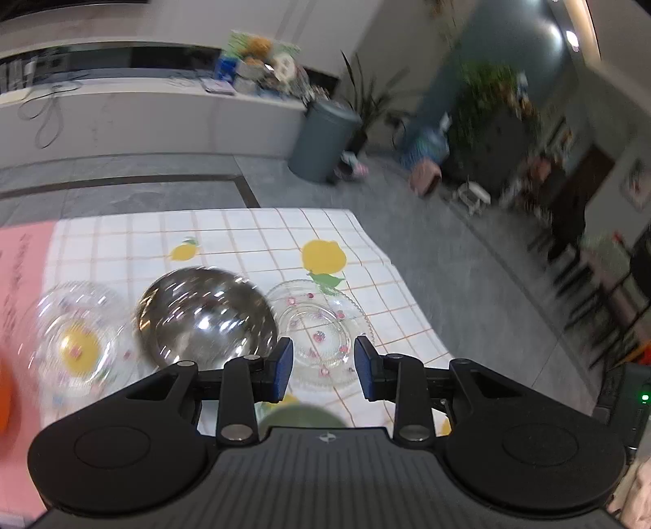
Q1. At what distance from the camera does the point at (580, 309) appear?
[A] 0.757 metres
[B] 1.848 metres
[C] 1.183 metres
A1. B

Q2. At what distance from the camera does the point at (453, 415) appear?
[A] 0.049 metres
[B] 0.079 metres
A2. B

Q3. At what distance from the camera does the point at (417, 323) appear?
[A] 0.256 metres
[B] 0.451 metres
A3. B

Q4. At what distance from the camera does the point at (190, 391) appear?
[A] 0.652 metres
[B] 0.321 metres
[C] 0.158 metres
[D] 0.078 metres
A4. D

